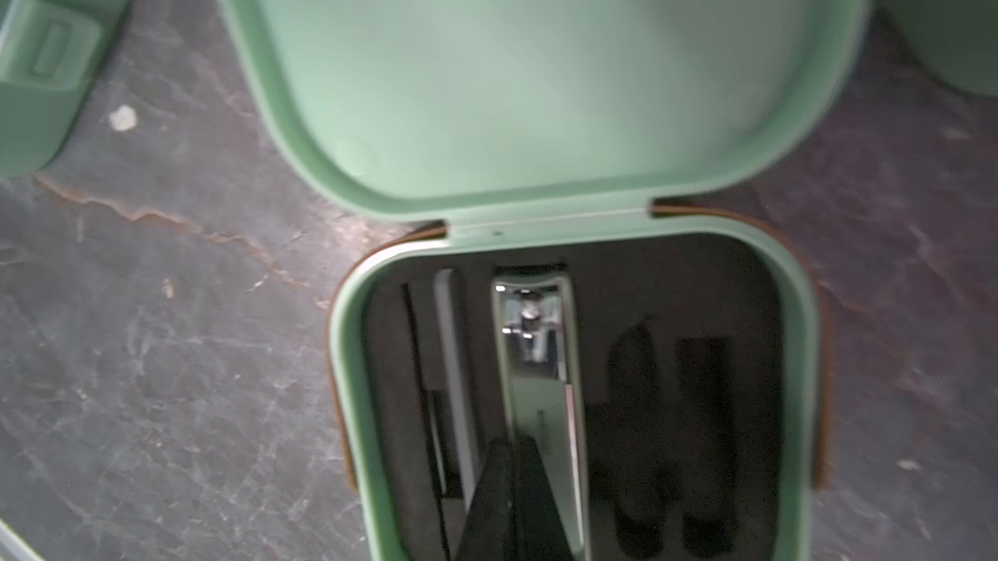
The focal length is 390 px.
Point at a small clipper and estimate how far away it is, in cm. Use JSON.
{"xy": [534, 305], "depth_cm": 9.4}
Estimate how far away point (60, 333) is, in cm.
12.4
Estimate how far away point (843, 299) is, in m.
0.10
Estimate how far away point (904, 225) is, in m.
0.09
